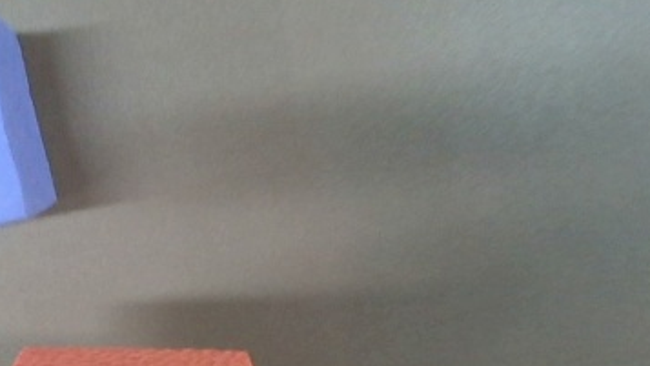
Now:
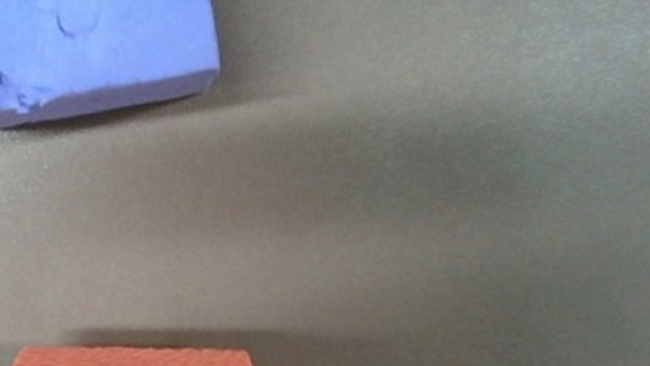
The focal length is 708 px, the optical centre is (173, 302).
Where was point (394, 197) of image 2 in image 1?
[215, 278]
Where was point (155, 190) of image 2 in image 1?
[23, 277]
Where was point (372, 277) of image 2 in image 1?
[201, 342]
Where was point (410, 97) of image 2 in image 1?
[222, 200]
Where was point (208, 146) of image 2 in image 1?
[63, 242]
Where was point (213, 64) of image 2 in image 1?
[25, 215]
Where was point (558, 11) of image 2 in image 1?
[336, 131]
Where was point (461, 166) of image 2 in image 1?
[267, 253]
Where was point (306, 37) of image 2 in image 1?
[136, 155]
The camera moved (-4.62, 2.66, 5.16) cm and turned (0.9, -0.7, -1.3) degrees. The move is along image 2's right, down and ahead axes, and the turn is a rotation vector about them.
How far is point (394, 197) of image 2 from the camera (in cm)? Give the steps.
Match in image 1: (215, 278)
Lens distortion: small
Corrected for the turn = (215, 278) rotated by (-0.9, 0.7, 1.3) degrees = (224, 290)
Disparity in x = 224 - 394 = -170 px
Pixels from centre = 224 - 173 = 51 px
Depth = (focal length * move right - pixels from centre * move ahead) / disparity = (708 * (-4.62) - 51 * 5.16) / (-170) = (-3270.96 - 263.16) / (-170) = -3534.12 / (-170) = 20.8 cm
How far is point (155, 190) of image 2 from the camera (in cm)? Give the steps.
Match in image 1: (23, 277)
Lens distortion: small
Corrected for the turn = (23, 277) rotated by (-0.9, 0.7, 1.3) degrees = (33, 285)
Disparity in x = 33 - 155 = -122 px
Pixels from centre = 33 - 173 = -140 px
Depth = (focal length * move right - pixels from centre * move ahead) / disparity = (708 * (-4.62) - (-140) * 5.16) / (-122) = (-3270.96 - (-722.4)) / (-122) = -2548.56 / (-122) = 20.9 cm
